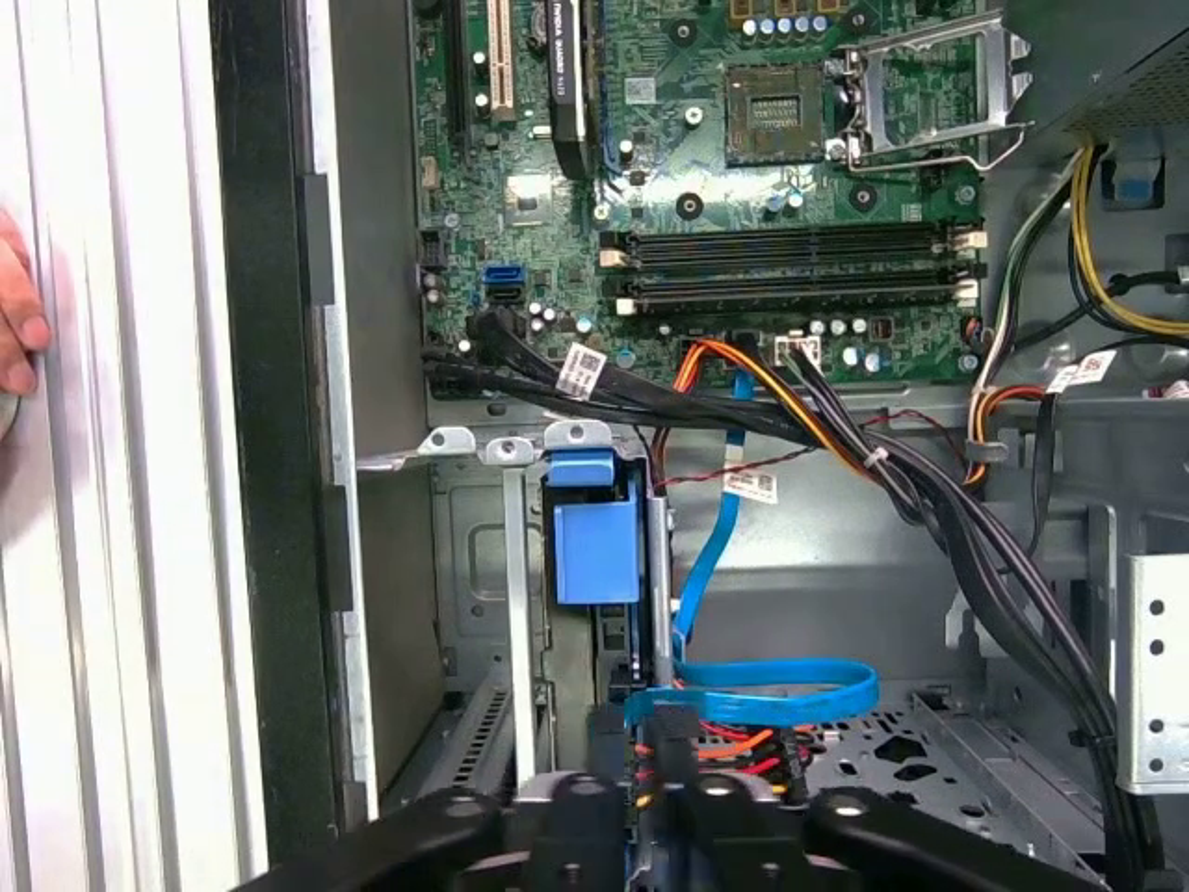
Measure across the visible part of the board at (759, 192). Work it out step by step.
True span ≈ 24.3 cm
Edge pixels: (418, 192), (978, 192)
Span in pixels = 978 − 418 = 560 px
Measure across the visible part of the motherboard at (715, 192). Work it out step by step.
True span ≈ 24.4 cm
Edge pixels: (418, 192), (979, 192)
Span in pixels = 979 − 418 = 561 px
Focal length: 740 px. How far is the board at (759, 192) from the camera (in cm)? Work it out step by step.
Depth = focal length × true span ÷ span in pixels = 740 × 24.3 ÷ 560 = 32.1 cm
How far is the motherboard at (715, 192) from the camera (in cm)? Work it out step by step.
Depth = focal length × true span ÷ span in pixels = 740 × 24.4 ÷ 561 = 32.2 cm
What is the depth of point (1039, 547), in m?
0.26
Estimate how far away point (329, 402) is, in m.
0.18
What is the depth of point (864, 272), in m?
0.31
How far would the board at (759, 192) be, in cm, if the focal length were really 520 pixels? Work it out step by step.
Depth = focal length × true span ÷ span in pixels = 520 × 24.3 ÷ 560 = 22.6 cm
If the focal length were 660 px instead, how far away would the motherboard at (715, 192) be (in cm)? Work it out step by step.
Depth = focal length × true span ÷ span in pixels = 660 × 24.4 ÷ 561 = 28.7 cm
